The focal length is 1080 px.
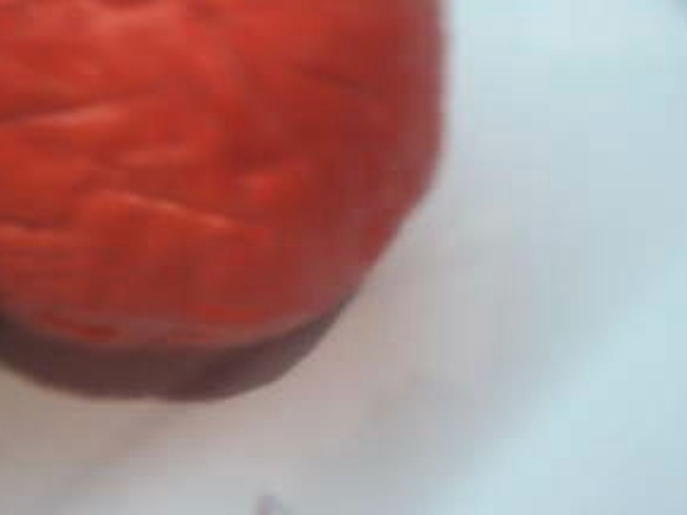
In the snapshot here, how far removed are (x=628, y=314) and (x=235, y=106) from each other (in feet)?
0.316

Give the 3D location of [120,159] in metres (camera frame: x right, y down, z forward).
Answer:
(-0.023, -0.010, 0.114)

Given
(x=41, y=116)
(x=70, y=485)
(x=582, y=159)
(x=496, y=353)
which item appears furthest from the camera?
(x=582, y=159)

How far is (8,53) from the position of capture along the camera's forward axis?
110mm

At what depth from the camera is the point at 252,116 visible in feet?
0.377

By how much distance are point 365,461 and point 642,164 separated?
0.079 m

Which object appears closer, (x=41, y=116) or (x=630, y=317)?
(x=41, y=116)

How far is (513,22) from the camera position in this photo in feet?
0.692

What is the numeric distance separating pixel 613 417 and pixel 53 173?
102 millimetres

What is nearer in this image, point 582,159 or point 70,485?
point 70,485

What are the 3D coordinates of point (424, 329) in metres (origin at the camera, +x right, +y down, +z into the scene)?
(0.013, 0.012, 0.177)

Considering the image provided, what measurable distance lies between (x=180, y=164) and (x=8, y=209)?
2.0 centimetres

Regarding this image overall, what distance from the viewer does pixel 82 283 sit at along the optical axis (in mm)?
123

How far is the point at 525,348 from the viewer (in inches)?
7.04

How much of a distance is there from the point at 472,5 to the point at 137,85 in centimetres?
11.5

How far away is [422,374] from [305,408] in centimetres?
2.0

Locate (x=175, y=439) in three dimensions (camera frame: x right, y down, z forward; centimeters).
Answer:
(-2.5, 2.7, 16.2)

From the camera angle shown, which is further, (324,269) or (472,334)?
(472,334)

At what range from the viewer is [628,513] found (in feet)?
0.554

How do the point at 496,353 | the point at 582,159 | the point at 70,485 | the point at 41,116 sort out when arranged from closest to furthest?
the point at 41,116 → the point at 70,485 → the point at 496,353 → the point at 582,159

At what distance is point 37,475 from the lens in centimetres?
15.6

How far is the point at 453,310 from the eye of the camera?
0.180 m

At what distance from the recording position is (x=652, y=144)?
20.3cm
